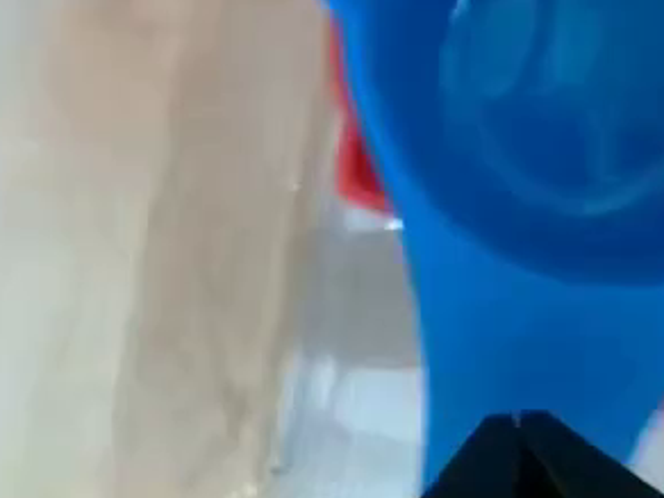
Q: Let me know the depth of the blue cup near x=621, y=83.
A: 13.8 centimeters
Q: Let me know the depth of pixel x=342, y=242.
A: 17.7 centimeters
Q: Let me know the depth of pixel x=208, y=151.
A: 18.4 centimeters
Q: Let me know the depth of pixel x=255, y=148.
A: 18.1 centimeters
Q: Let me know the depth of pixel x=303, y=10.
A: 17.6 centimeters
Q: Let me know the depth of pixel x=546, y=67.
A: 14.1 centimeters
Q: From the blue cup near x=621, y=83, how far is pixel x=221, y=458?
A: 13.0 centimeters
Q: What's the camera depth reading for pixel x=32, y=214?
A: 19.7 centimeters
